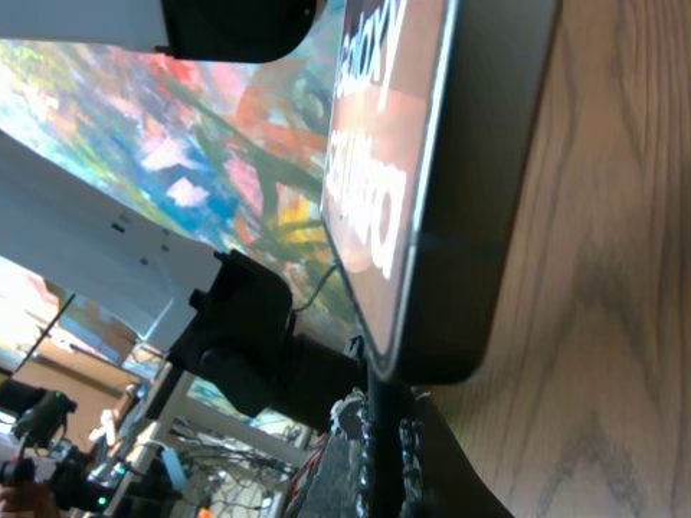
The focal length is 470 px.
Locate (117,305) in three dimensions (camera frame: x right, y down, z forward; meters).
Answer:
(-0.140, 0.029, 0.296)

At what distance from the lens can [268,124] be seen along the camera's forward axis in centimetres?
103.7

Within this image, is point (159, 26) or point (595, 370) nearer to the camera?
point (159, 26)

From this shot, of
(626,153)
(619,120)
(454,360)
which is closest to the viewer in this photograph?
(454,360)

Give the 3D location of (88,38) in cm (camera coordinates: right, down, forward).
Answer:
(-11.1, -9.6, 20.8)

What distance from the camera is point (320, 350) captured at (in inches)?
14.50

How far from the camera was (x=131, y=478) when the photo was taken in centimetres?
132.6

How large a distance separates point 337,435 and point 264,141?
1.066 m

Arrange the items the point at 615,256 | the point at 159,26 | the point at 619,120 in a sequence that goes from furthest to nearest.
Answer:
the point at 619,120 → the point at 615,256 → the point at 159,26

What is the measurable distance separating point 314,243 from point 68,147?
2.394ft

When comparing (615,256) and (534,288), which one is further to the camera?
(534,288)

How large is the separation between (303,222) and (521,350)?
102.0 centimetres

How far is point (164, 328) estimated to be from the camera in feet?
0.990

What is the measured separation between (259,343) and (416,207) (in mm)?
312

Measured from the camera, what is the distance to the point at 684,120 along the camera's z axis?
26.0 cm

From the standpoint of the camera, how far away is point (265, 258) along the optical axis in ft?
4.757

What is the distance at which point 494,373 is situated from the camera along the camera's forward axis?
0.955 ft

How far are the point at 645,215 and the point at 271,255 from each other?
124.8 cm

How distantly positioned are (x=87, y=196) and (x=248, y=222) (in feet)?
3.438

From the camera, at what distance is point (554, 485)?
21.3cm

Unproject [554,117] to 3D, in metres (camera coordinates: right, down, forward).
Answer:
(0.183, -0.124, 0.395)

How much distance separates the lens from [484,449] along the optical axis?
0.867ft

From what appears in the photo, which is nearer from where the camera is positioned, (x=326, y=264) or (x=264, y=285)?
(x=264, y=285)
